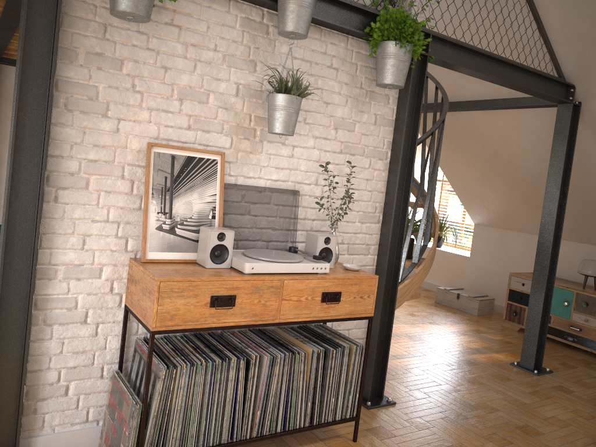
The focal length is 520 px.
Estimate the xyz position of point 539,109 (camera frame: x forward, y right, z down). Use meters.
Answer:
(4.82, 2.26, -0.86)

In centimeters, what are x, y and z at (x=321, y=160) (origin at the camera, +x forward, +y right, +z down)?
(314, 14, -25)

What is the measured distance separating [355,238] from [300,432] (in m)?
1.23

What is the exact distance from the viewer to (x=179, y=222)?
2.59m

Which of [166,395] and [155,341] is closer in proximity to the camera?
[166,395]

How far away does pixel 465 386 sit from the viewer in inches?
157

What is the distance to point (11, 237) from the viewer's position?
224 centimetres

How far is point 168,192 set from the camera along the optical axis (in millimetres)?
2565

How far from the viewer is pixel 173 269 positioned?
240 centimetres

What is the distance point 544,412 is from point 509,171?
287cm

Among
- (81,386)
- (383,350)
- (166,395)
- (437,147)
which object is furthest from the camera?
(437,147)

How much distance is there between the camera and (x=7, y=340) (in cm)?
228

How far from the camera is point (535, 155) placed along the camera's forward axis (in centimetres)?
533

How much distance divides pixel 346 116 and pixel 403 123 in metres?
0.42

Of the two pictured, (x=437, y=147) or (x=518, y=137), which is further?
(x=518, y=137)

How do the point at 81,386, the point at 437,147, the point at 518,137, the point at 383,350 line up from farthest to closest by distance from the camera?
the point at 518,137, the point at 437,147, the point at 383,350, the point at 81,386

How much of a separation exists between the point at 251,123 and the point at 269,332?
1.19 meters

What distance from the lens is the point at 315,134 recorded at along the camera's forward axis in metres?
3.09

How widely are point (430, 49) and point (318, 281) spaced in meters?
1.84

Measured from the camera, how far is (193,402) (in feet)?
7.76

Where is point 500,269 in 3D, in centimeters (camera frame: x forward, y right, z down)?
(676, 266, 89)

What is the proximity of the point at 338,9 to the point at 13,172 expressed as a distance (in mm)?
1954

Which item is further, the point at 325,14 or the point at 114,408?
the point at 325,14
